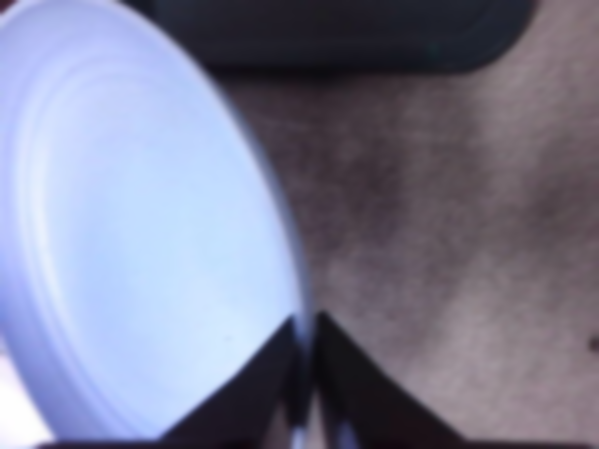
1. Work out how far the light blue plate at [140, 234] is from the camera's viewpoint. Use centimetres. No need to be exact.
17
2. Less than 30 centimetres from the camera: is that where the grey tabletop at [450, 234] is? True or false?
true
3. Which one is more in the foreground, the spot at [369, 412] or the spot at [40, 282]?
spot at [369, 412]
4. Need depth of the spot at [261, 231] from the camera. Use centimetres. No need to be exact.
13
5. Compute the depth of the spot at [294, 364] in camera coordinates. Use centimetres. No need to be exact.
9
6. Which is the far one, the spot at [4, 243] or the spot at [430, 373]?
spot at [4, 243]
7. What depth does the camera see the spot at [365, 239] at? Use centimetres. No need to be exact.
18
